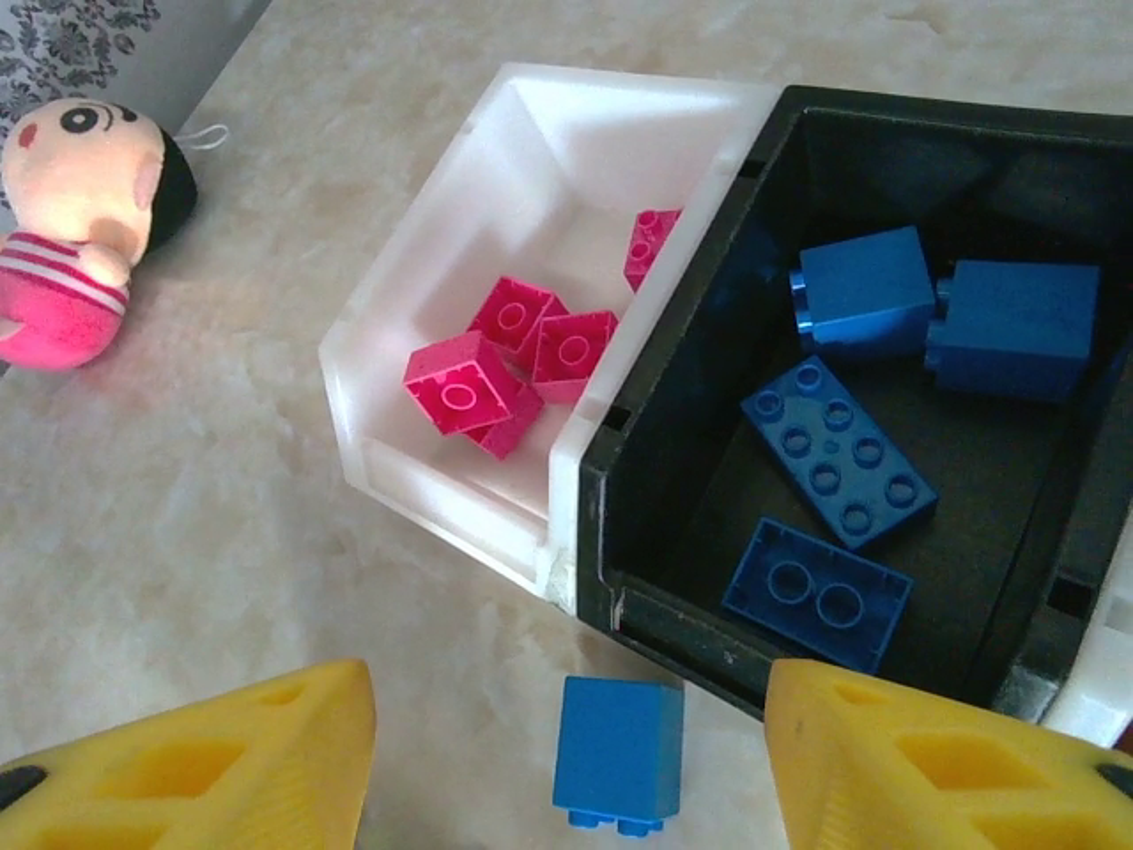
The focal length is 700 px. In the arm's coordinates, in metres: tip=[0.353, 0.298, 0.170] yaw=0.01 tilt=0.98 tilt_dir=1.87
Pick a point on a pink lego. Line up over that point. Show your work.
Pink lego: at (572, 340)
Spot straight below the gripper: (762, 745)
Error right in the image ≈ -0.052 m
Error up in the image ≈ 0.151 m
Image right, in the arm's axes = (cos(yaw), sin(yaw)) = (cos(0.01), sin(0.01)) = (1.000, 0.010)
Image up, in the arm's axes = (-sin(yaw), cos(yaw)) = (-0.010, 1.000)
Move = error right × image right + error up × image up = -0.052 × (1.000, 0.010) + 0.151 × (-0.010, 1.000) = (-0.054, 0.150) m
New position = tip + move = (0.353, 0.298) + (-0.054, 0.150) = (0.299, 0.448) m
Distance to move = √((-0.054)² + 0.150²) = 0.159 m
Lined up before the move (within 0.02 m)? 0.159 ≥ 0.02, so no
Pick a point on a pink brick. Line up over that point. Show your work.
Pink brick: at (457, 379)
Spot straight below the gripper: (762, 745)
Error right in the image ≈ -0.089 m
Error up in the image ≈ 0.127 m
Image right, in the arm's axes = (cos(yaw), sin(yaw)) = (cos(0.01), sin(0.01)) = (1.000, 0.010)
Image up, in the arm's axes = (-sin(yaw), cos(yaw)) = (-0.010, 1.000)
Move = error right × image right + error up × image up = -0.089 × (1.000, 0.010) + 0.127 × (-0.010, 1.000) = (-0.090, 0.126) m
New position = tip + move = (0.353, 0.298) + (-0.090, 0.126) = (0.263, 0.424) m
Distance to move = √((-0.090)² + 0.126²) = 0.155 m
Lined up before the move (within 0.02 m)? 0.155 ≥ 0.02, so no
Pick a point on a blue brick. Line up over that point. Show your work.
Blue brick: at (855, 477)
Spot straight below the gripper: (762, 745)
Error right in the image ≈ 0.043 m
Error up in the image ≈ 0.077 m
Image right, in the arm's axes = (cos(yaw), sin(yaw)) = (cos(0.01), sin(0.01)) = (1.000, 0.010)
Image up, in the arm's axes = (-sin(yaw), cos(yaw)) = (-0.010, 1.000)
Move = error right × image right + error up × image up = 0.043 × (1.000, 0.010) + 0.077 × (-0.010, 1.000) = (0.042, 0.077) m
New position = tip + move = (0.353, 0.298) + (0.042, 0.077) = (0.395, 0.375) m
Distance to move = √(0.042² + 0.077²) = 0.088 m
Lined up before the move (within 0.02 m)? 0.088 ≥ 0.02, so no
